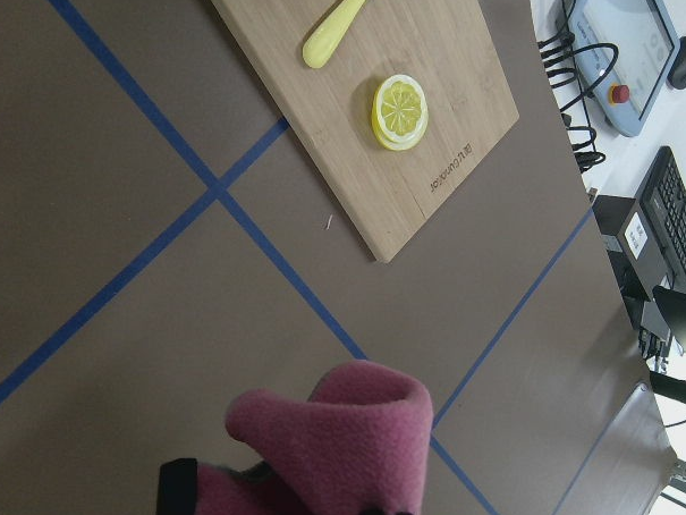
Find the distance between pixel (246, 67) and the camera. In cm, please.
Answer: I'd say 41.1 centimeters.
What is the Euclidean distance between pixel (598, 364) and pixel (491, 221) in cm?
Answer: Approximately 40.2 centimeters.
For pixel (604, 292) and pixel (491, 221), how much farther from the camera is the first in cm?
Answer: I'd say 20.0 centimeters.
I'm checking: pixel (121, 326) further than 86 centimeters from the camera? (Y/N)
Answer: N
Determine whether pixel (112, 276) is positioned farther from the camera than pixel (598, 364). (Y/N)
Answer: N
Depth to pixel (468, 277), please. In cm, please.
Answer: Estimated at 61.9 centimeters.
